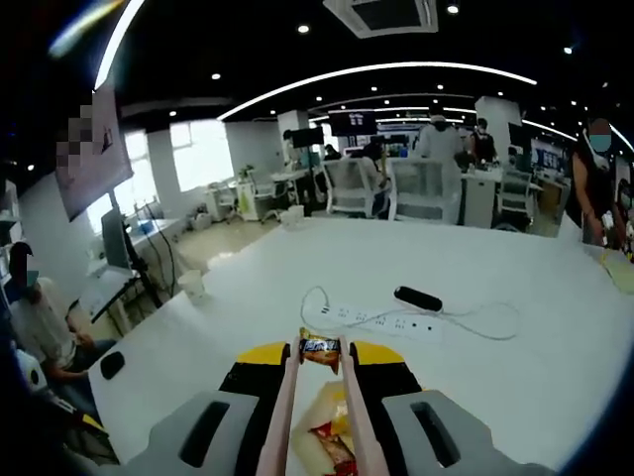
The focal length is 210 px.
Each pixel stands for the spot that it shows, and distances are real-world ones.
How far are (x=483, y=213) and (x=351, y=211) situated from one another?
175.2 cm

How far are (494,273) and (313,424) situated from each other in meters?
0.591

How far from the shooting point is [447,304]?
0.403 meters

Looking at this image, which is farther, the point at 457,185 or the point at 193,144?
the point at 193,144

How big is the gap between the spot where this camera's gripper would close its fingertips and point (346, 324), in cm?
31.2

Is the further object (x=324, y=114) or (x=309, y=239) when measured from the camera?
(x=324, y=114)

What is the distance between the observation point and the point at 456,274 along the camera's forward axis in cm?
49.3

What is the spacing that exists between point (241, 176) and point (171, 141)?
2.123m

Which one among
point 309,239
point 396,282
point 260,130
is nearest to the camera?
point 396,282

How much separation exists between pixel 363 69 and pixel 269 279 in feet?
12.601

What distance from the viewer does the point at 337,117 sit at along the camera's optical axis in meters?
2.330

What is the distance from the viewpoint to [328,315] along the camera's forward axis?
449mm

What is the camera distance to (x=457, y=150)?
155.1cm

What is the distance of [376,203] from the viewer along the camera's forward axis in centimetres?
191.9

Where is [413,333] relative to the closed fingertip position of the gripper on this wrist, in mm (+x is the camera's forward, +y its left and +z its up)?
(231, -172, -118)

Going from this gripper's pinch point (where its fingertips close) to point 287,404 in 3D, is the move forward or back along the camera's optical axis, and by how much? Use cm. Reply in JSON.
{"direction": "back", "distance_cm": 7.2}

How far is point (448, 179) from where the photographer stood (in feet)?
4.128

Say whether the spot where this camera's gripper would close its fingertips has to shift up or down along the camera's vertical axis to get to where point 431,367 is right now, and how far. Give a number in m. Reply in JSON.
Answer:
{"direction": "down", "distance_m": 0.154}

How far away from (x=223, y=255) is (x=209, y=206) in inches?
85.25

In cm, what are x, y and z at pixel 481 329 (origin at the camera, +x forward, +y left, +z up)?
(31.0, -33.2, -17.3)

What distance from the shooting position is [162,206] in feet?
11.597

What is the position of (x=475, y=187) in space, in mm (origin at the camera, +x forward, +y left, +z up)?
(1952, -1875, 694)

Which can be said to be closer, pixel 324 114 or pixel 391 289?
pixel 391 289

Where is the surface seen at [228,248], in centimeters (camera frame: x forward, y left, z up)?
(286.9, 134.9, -4.3)

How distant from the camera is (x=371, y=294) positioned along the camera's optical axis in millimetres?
493

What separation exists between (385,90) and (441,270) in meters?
5.658

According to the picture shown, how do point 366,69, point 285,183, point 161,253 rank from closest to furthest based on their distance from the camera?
point 161,253 → point 366,69 → point 285,183
